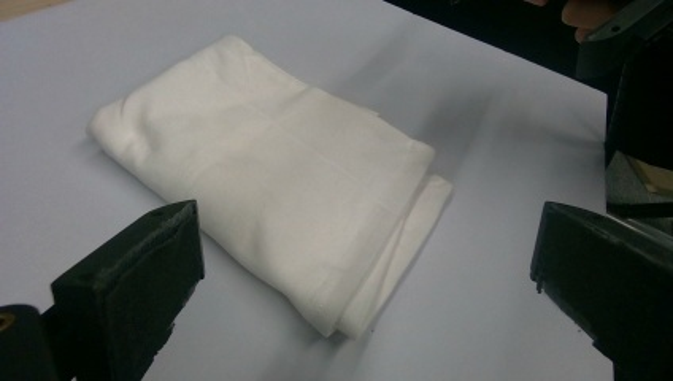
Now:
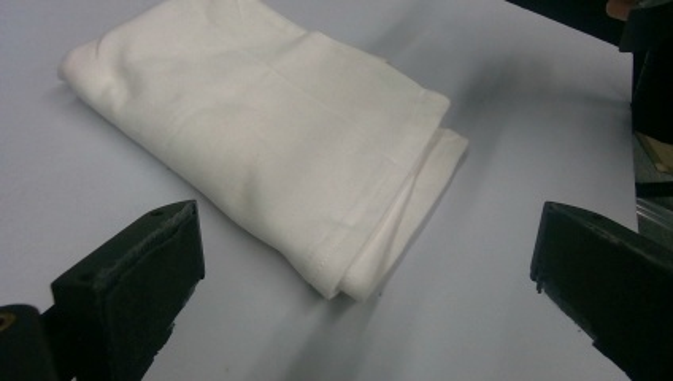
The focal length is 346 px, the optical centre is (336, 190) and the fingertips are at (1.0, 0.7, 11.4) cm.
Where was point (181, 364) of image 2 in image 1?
out of view
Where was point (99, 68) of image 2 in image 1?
[123, 125]
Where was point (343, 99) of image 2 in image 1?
[339, 150]
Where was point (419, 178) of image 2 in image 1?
[408, 222]
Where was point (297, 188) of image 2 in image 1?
[299, 235]
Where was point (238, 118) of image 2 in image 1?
[246, 171]
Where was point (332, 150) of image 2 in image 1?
[329, 199]
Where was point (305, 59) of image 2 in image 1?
[305, 113]
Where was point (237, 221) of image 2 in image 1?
[246, 266]
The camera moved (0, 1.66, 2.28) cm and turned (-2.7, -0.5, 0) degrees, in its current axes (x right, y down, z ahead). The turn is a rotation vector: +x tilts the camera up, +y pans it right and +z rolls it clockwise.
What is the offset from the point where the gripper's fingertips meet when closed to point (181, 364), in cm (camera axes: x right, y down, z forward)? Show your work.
Match in image 1: out of view, so can't triangulate
Depth by eye ≈ 13.3 cm
Right of the camera = (x - centre x) × depth / focal length = (181 - 336) × 13.3 / 346 = -6.0 cm
Down from the camera = (y - centre y) × depth / focal length = (364 - 190) × 13.3 / 346 = 6.7 cm
Offset = (right, down, depth) - fingertips = (-6.0, 6.7, 13.3) - (1.0, 0.7, 11.4) = (-7.0, 6.0, 1.9) cm
Between the fingers? no
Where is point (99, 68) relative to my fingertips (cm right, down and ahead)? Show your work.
Match in image 1: (123, 125)
Lens distortion: small
Corrected for the turn = (123, 125) rotated by (2.7, 0.5, 0) degrees = (125, 108)
Disparity in y = 108 - 68 = 40 px
Pixels from centre = 108 - 190 = -82 px
Depth = (focal length × move down - pixels from centre × move ahead) / disparity = (346 × 1.66 - (-82) × 2.28) / 40 = (574.36 - (-186.96)) / 40 = 761.32 / 40 = 19.0 cm
Right of the camera ≈ -13.2 cm
Down from the camera ≈ -6.8 cm
Offset = (right, down, depth) - fingertips = (-13.2, -6.8, 19.0) - (1.0, 0.7, 11.4) = (-14.2, -7.5, 7.6) cm
Between the fingers? no
